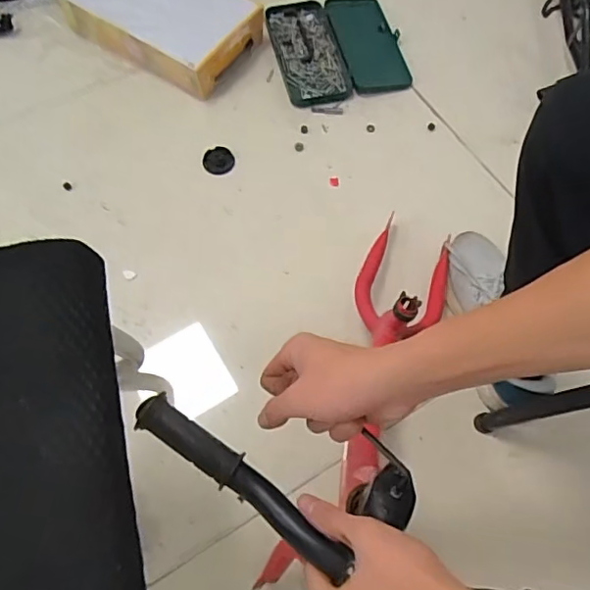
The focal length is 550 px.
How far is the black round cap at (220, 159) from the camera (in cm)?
97.7
